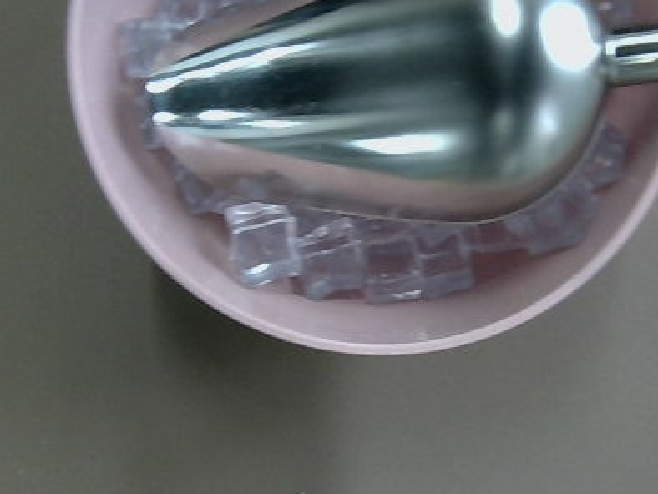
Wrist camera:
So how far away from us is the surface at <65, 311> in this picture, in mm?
352
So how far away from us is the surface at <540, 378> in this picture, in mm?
331
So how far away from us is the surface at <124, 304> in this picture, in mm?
350
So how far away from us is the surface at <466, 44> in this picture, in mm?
233
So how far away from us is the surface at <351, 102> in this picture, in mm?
250
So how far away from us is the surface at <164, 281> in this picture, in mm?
350
